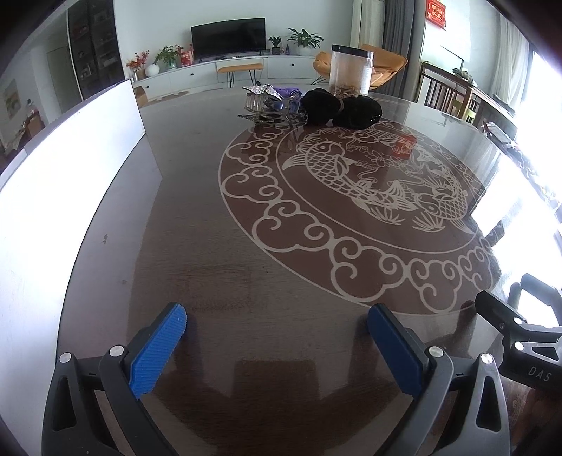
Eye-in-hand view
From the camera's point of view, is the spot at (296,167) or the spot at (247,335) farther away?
The spot at (296,167)
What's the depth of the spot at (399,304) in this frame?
0.116 metres
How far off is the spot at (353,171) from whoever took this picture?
0.194 metres
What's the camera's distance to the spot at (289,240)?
0.145 metres
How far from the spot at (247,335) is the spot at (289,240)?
0.068 metres
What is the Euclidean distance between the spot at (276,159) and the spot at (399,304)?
0.169 metres
